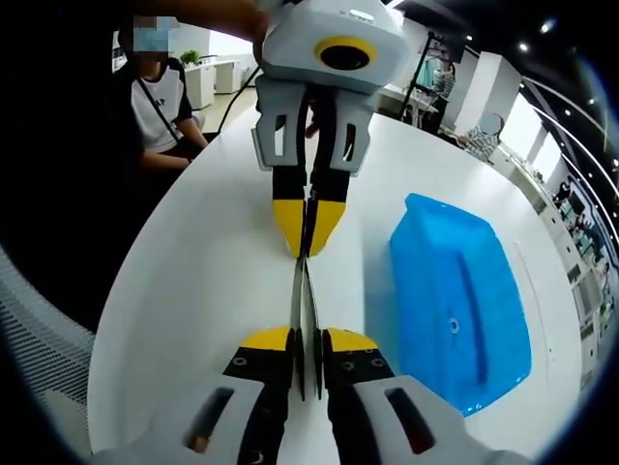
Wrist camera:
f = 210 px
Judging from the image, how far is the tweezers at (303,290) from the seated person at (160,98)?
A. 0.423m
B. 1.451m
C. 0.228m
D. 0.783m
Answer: D.
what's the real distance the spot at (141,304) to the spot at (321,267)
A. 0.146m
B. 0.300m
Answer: A.
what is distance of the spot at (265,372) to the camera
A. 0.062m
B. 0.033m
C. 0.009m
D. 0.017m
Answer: A.
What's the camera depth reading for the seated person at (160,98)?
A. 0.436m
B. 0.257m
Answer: A.
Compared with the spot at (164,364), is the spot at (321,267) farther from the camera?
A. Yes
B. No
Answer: A.
